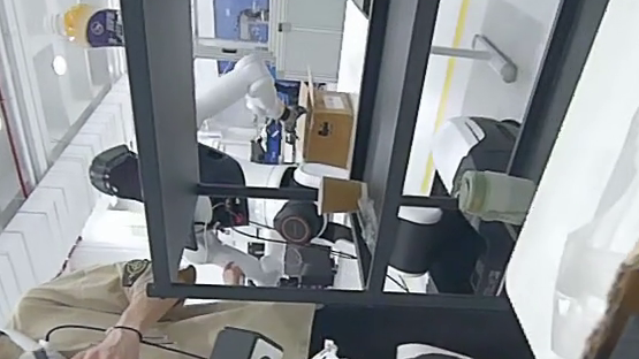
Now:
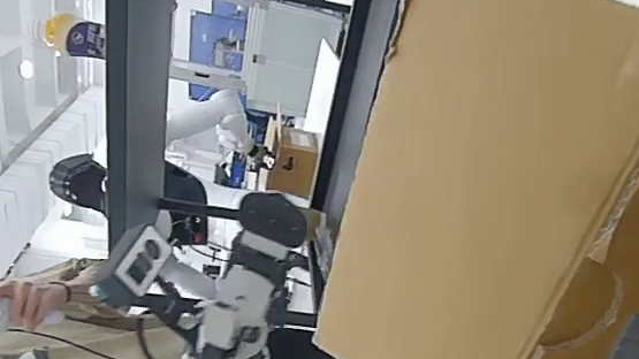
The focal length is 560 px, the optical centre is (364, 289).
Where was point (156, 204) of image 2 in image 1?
[193, 190]
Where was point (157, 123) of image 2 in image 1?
[185, 106]
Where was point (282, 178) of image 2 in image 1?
[319, 145]
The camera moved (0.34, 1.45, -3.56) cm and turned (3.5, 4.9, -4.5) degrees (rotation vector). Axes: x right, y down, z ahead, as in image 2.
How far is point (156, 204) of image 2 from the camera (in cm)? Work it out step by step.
Same point in image 1: (193, 190)
Lens distortion: small
With the camera's turn undone = (193, 190) rotated by (-3.5, -4.9, 4.5) degrees = (148, 207)
Parallax in x = 148 - 156 = -8 px, too small to triangulate
Estimated depth ~ 98.0 cm
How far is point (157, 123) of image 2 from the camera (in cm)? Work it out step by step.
Same point in image 1: (185, 106)
Lens distortion: small
With the camera's turn undone = (185, 106) rotated by (-3.5, -4.9, 4.5) degrees = (149, 123)
Parallax in x = 149 - 157 = -8 px, too small to triangulate
Estimated depth ~ 88.4 cm
